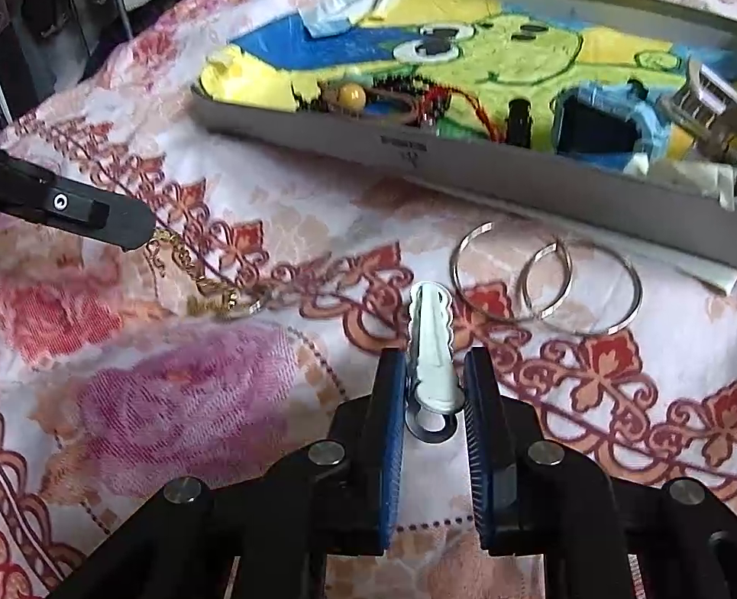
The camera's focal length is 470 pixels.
foreground pick, pixel (54, 478) vs pixel (489, 191): pixel (54, 478)
lens-to-pixel (85, 472) distance: 14 centimeters
direct distance pixel (489, 191)–pixel (261, 140): 15 centimeters
pixel (261, 140) depth (from camera): 28 centimeters
pixel (630, 270) range from camera: 16 centimeters
sensor-to-pixel (157, 250) distance: 24 centimeters
pixel (569, 149) depth estimate: 18 centimeters
